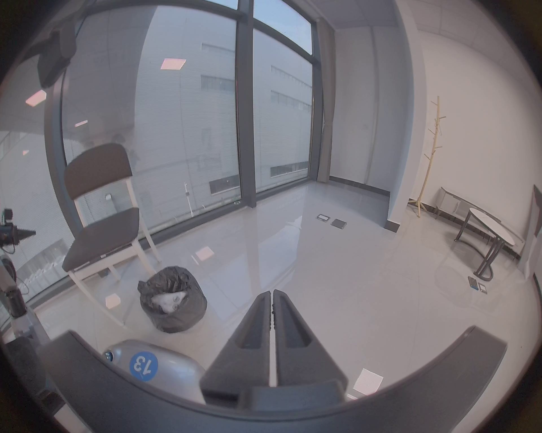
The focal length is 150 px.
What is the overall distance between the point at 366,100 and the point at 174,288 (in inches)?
107.28

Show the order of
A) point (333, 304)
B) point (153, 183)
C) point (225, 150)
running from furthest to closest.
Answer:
point (225, 150) → point (153, 183) → point (333, 304)

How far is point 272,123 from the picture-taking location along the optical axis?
4.780 ft

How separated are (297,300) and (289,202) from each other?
109.1cm

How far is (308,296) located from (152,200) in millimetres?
1231

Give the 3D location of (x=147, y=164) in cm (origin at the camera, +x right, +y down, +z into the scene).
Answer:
(-87.0, -37.1, 80.9)

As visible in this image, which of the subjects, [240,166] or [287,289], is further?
[240,166]

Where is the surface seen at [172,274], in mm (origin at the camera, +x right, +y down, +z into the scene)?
(-397, 236, 500)

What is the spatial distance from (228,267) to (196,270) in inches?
7.84

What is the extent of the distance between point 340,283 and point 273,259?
1.375 ft

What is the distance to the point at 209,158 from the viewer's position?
3.766 ft

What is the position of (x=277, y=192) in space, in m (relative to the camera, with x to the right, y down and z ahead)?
(0.097, -0.301, 1.759)

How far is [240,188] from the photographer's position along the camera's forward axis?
1488mm

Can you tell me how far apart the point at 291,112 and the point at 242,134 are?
86.8 centimetres

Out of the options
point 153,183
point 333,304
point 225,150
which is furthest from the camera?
point 225,150

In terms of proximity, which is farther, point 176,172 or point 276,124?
point 276,124

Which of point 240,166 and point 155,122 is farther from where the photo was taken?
point 240,166

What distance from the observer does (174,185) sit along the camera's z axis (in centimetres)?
101.6

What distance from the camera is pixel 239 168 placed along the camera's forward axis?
1391 mm

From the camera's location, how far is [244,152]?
1274mm

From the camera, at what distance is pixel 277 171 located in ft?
5.80

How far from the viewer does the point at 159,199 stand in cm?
95.7

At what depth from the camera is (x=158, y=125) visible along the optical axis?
764 mm
